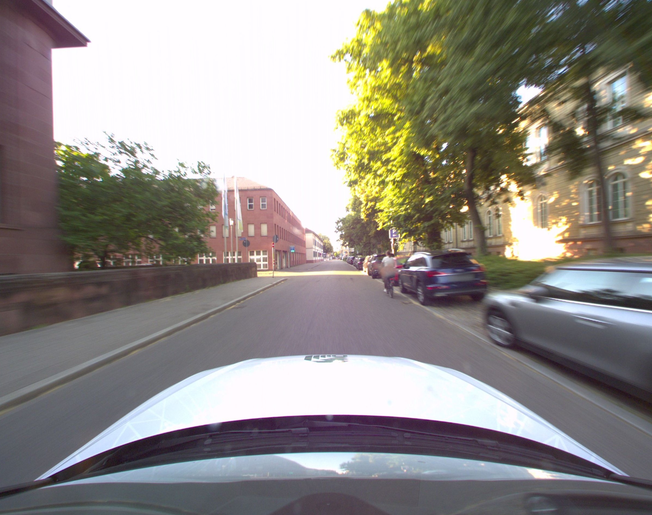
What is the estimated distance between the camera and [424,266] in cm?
804

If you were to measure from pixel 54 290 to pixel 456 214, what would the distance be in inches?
707

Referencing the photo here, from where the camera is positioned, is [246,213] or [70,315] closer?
[70,315]

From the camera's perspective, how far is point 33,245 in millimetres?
8037

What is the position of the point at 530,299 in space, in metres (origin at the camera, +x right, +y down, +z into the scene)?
(2.87, 0.58, 3.75)

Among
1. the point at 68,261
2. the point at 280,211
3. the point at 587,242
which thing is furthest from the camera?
the point at 280,211

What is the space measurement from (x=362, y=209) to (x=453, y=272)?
22.5 metres

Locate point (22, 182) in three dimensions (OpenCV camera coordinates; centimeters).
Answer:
(-928, -228, 788)

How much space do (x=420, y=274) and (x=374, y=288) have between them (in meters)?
4.66

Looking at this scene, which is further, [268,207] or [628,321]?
[268,207]

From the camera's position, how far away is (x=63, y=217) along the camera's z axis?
28.6 feet

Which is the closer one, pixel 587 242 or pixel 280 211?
pixel 587 242

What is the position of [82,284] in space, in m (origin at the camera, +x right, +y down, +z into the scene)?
(-6.18, 0.67, 6.59)

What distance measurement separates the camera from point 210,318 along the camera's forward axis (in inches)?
296

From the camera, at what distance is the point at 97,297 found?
7.02 meters

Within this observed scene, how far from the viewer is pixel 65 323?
6.06 m

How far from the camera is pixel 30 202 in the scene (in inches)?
316

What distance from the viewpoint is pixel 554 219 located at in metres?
23.1

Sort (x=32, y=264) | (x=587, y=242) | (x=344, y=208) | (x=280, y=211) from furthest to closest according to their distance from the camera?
(x=344, y=208) > (x=280, y=211) > (x=587, y=242) > (x=32, y=264)

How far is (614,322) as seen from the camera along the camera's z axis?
261cm

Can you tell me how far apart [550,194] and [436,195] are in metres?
15.1

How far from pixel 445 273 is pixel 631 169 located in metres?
19.7

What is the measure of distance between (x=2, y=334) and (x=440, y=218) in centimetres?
1939
